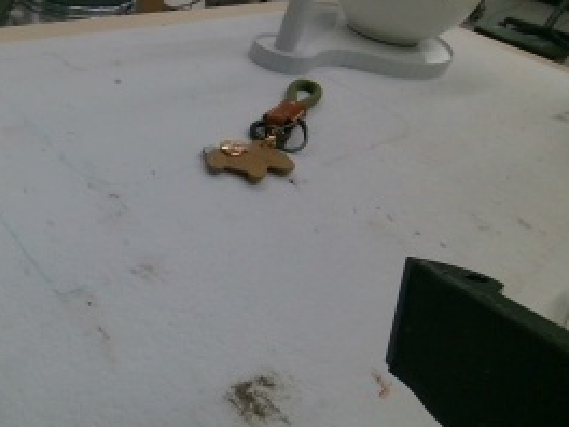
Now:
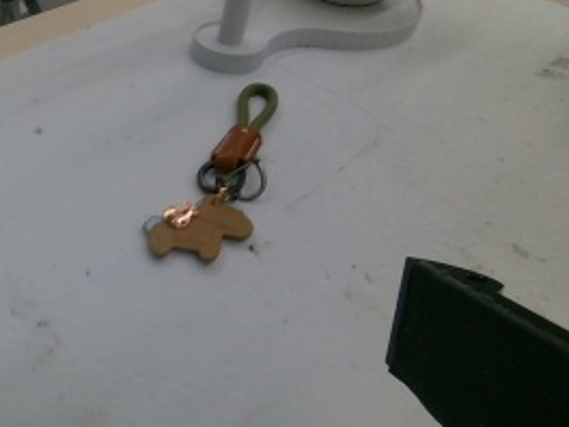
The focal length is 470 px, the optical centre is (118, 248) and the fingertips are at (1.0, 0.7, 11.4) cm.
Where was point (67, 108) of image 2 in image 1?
[143, 71]
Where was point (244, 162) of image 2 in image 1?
[292, 122]
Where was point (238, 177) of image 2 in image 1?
[284, 132]
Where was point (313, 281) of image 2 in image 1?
[342, 210]
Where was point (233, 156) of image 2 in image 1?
[283, 116]
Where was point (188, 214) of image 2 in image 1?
[241, 148]
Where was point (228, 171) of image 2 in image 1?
[277, 124]
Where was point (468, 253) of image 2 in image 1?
[478, 217]
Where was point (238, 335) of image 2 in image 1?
[276, 231]
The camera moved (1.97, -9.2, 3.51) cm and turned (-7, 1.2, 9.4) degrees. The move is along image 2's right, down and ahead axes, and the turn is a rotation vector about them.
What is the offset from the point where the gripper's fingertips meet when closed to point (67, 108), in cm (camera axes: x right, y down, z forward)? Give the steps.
Same point in image 1: (143, 71)
Lens distortion: small
Without the rotation = (143, 71) rotated by (7, -1.2, -9.4) degrees = (99, 1)
Parallax in y = 1 − 108 = -107 px
Pixels from centre = 1 − 248 = -247 px
Depth = (focal length × move down − pixels from centre × move ahead) ÷ parallax = (470 × (-9.2) − (-247) × 3.51) ÷ (-107) = (-4324 − (-866.97)) ÷ (-107) = -3457.03 ÷ (-107) = 32.3 cm
Right of the camera = (x − centre x) × depth ÷ focal length = (67 − 118) × 32.3 ÷ 470 = -3.5 cm
Down from the camera = (y − centre y) × depth ÷ focal length = (108 − 248) × 32.3 ÷ 470 = -9.6 cm
From the fingertips = (right, down, depth) − fingertips = (-3.5, -9.6, 32.3) − (1.0, 0.7, 11.4) = (-4.5, -10.3, 20.9) cm
If I closed now, would that point be between the fingertips? no
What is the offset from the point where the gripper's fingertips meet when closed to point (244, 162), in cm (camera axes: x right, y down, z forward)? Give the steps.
Same point in image 1: (292, 122)
Lens distortion: small
Without the rotation = (292, 122) rotated by (7, -1.2, -9.4) degrees = (260, 32)
Parallax in y = 32 − 162 = -130 px
Pixels from centre = 32 − 248 = -216 px
Depth = (focal length × move down − pixels from centre × move ahead) ÷ parallax = (470 × (-9.2) − (-216) × 3.51) ÷ (-130) = (-4324 − (-758.16)) ÷ (-130) = -3565.84 ÷ (-130) = 27.4 cm
Right of the camera = (x − centre x) × depth ÷ focal length = (244 − 118) × 27.4 ÷ 470 = 7.3 cm
Down from the camera = (y − centre y) × depth ÷ focal length = (162 − 248) × 27.4 ÷ 470 = -5.0 cm
From the fingertips = (right, down, depth) − fingertips = (7.3, -5.0, 27.4) − (1.0, 0.7, 11.4) = (6.3, -5.7, 16.0) cm
If I closed now, would that point be between the fingertips? no
